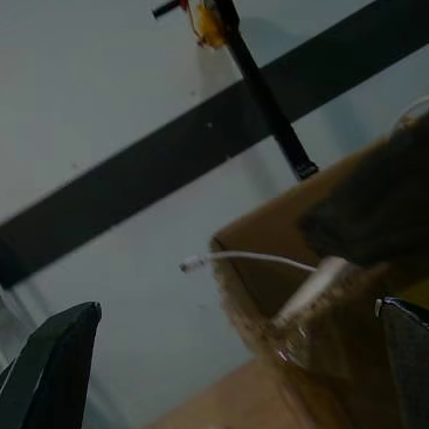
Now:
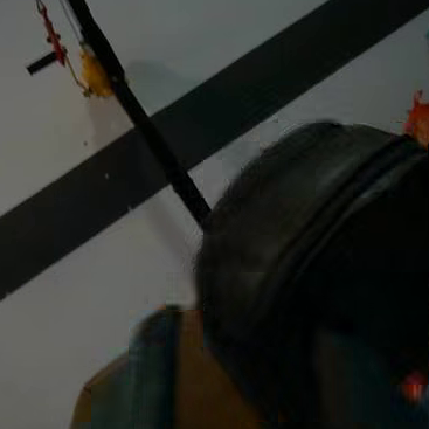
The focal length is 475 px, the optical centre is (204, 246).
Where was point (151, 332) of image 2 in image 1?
on the gripper
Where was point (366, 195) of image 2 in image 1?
moved
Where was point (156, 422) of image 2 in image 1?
on the gripper
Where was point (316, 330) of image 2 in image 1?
on the gripper
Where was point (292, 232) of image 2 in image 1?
moved
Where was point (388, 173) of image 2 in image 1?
moved
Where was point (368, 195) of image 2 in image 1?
moved
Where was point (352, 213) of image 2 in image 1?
moved
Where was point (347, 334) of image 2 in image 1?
on the gripper
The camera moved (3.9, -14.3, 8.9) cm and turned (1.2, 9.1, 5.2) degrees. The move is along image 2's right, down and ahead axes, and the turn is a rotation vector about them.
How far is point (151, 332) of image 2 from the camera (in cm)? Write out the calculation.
In image 1: it moves with the camera, so can't triangulate
Estimated depth: about 9.8 cm
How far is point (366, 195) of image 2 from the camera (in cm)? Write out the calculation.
In image 1: it moved, so can't triangulate
Estimated depth: about 11.1 cm
